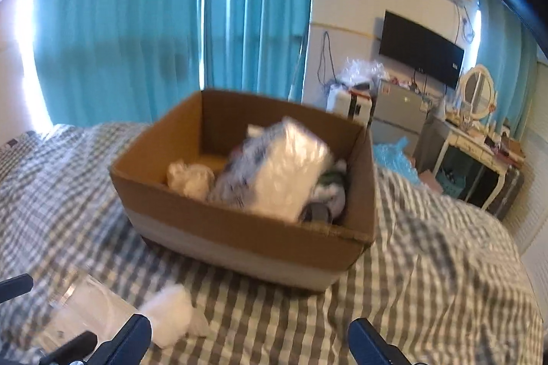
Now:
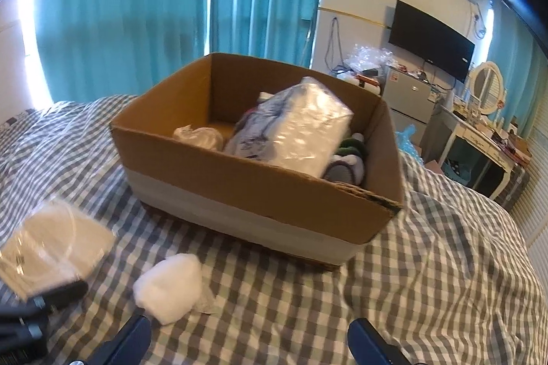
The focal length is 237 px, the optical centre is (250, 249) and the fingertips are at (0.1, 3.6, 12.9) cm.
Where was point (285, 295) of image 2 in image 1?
[273, 319]
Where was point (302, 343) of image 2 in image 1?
[289, 362]
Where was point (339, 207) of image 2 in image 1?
[313, 244]
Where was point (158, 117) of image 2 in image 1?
[152, 159]
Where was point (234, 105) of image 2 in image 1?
[226, 138]
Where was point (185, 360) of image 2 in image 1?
out of view
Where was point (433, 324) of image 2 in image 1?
[417, 339]
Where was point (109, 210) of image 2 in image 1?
[112, 242]
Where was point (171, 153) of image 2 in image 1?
[164, 200]
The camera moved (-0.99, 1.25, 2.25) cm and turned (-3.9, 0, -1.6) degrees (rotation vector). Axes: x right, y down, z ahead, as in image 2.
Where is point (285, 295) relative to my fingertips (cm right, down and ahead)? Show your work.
In image 1: (273, 319)
Lens distortion: small
With the camera's turn undone = (273, 319) rotated by (3.9, 0, 1.6) degrees = (271, 302)
Parallax in x = 271 − 285 = -14 px
Pixels from centre = 271 − 250 = 21 px
Depth = (focal length × move right − pixels from centre × move ahead) ÷ parallax = (237 × (-0.99) − 21 × 2.25) ÷ (-14) = (-234.63 − 47.25) ÷ (-14) = -281.88 ÷ (-14) = 20.1 cm
Right of the camera ≈ 3.1 cm
Down from the camera ≈ 4.0 cm
From the fingertips = (right, down, depth) − fingertips = (3.1, 4.0, 20.1) − (0.1, 3.6, 12.9) = (3.0, 0.4, 7.2) cm
Between the fingers? no
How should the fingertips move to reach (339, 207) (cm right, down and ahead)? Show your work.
In image 1: (313, 244)
Lens distortion: too large to triangulate
Depth ≈ 13.3 cm
Right of the camera ≈ 5.3 cm
Down from the camera ≈ -2.5 cm
From the fingertips = (right, down, depth) − fingertips = (5.3, -2.5, 13.3) − (0.1, 3.6, 12.9) = (5.2, -6.1, 0.4) cm
Between the fingers? no
